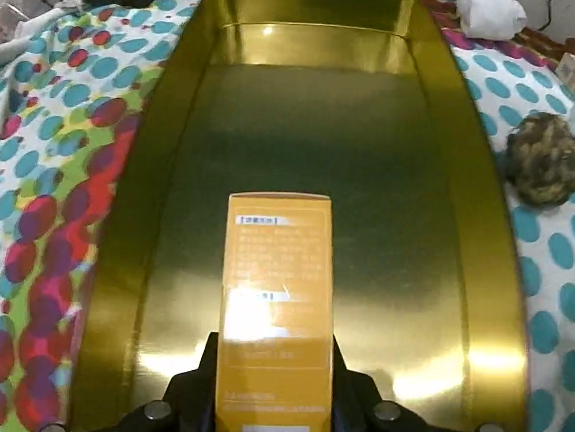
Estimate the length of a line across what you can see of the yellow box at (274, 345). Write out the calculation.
True span ≈ 3.1 cm
Edge pixels: (218, 343), (331, 348)
Apparent span = sqrt((331 - 218)^2 + (348 - 343)^2) = 113 px
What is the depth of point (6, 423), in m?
0.14
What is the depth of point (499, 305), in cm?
11.8
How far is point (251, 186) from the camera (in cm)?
18.5
